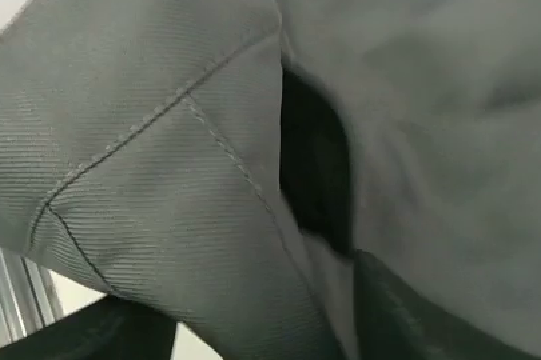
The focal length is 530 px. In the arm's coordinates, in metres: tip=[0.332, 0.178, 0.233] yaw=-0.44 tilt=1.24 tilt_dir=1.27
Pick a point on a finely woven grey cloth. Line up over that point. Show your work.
Finely woven grey cloth: pixel (502, 64)
Going straight down, the gripper lands at: (266, 266)
Gap right in the image ≈ 0.078 m
Gap up in the image ≈ 0.136 m
Image right, in the arm's axes = (cos(yaw), sin(yaw)) = (cos(-0.44), sin(-0.44)) = (0.905, -0.426)
Image up, in the arm's axes = (-sin(yaw), cos(yaw)) = (0.426, 0.905)
Move = gap right × image right + gap up × image up = 0.078 × (0.905, -0.426) + 0.136 × (0.426, 0.905) = (0.129, 0.090) m
New position = tip + move = (0.332, 0.178) + (0.129, 0.090) = (0.461, 0.268) m
Distance to move = √(0.129² + 0.090²) = 0.157 m
Lined up to begin with (within 0.02 m)? 0.157 ≥ 0.02, so no
